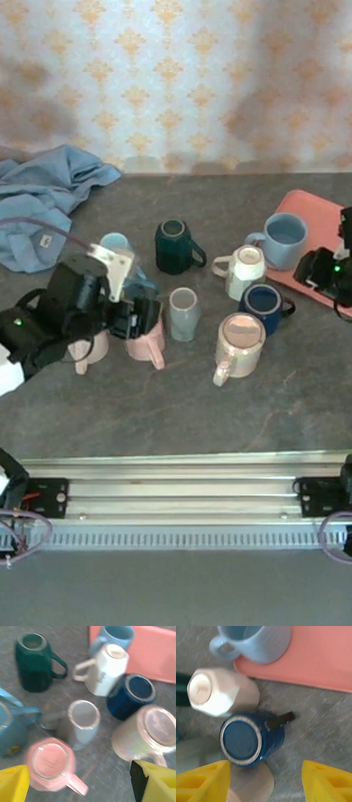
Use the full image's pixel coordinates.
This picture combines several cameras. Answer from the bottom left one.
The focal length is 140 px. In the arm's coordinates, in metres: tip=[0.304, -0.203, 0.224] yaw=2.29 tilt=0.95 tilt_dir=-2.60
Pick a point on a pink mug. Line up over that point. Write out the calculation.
Pink mug: at (51, 767)
Spot straight below the gripper: (61, 777)
Error right in the picture ≈ -0.013 m
Error up in the picture ≈ 0.011 m
Picture right, in the arm's axes = (cos(yaw), sin(yaw)) = (cos(2.29), sin(2.29)) = (-0.659, 0.752)
Picture up, in the arm's axes = (-sin(yaw), cos(yaw)) = (-0.752, -0.659)
Move = error right · picture right + error up · picture up = -0.013 · (-0.659, 0.752) + 0.011 · (-0.752, -0.659) = (0.000, -0.017) m
Target = tip + move = (0.304, -0.203) + (0.000, -0.017) = (0.304, -0.220) m
Distance to move = √(0.000² + (-0.017)²) = 0.017 m
Lined up before the move (within 0.02 m)? 0.017 < 0.02, so yes
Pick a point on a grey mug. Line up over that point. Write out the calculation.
Grey mug: at (81, 719)
Spot straight below the gripper: (61, 777)
Error right in the picture ≈ 0.029 m
Error up in the picture ≈ 0.086 m
Picture right, in the arm's axes = (cos(yaw), sin(yaw)) = (cos(2.29), sin(2.29)) = (-0.659, 0.752)
Picture up, in the arm's axes = (-sin(yaw), cos(yaw)) = (-0.752, -0.659)
Move = error right · picture right + error up · picture up = 0.029 · (-0.659, 0.752) + 0.086 · (-0.752, -0.659) = (-0.084, -0.035) m
Target = tip + move = (0.304, -0.203) + (-0.084, -0.035) = (0.220, -0.238) m
Distance to move = √((-0.084)² + (-0.035)²) = 0.091 m
Lined up before the move (within 0.02 m)? 0.091 ≥ 0.02, so no
